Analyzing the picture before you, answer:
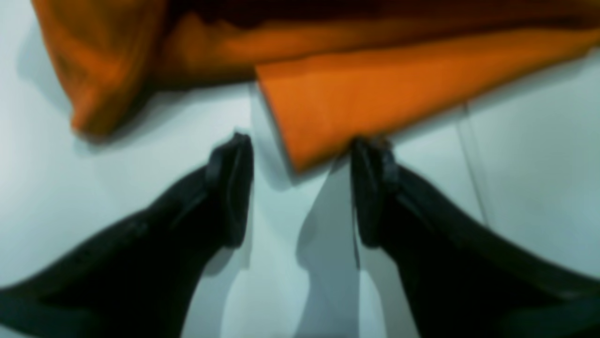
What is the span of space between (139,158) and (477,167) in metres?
0.175

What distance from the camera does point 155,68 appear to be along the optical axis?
0.420ft

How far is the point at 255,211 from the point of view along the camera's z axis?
0.129m

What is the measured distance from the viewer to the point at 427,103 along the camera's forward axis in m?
0.126

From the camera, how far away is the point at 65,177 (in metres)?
0.132

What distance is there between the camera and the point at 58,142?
0.439 feet

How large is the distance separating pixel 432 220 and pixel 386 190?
0.015 meters

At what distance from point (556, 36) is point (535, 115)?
0.044m

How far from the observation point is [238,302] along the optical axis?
4.93 inches

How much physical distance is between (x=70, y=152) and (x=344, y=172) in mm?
145

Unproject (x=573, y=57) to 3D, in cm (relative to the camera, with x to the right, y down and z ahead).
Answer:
(14.5, -6.2, 13.4)

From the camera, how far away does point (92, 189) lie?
131mm

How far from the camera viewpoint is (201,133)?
0.438ft

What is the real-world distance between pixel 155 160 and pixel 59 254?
0.067 m

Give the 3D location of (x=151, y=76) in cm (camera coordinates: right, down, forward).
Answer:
(-7.9, -4.9, 13.1)

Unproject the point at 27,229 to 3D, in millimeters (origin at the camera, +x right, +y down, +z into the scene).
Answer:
(-143, 30, 128)

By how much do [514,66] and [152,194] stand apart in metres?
0.198

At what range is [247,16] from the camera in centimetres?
13.2
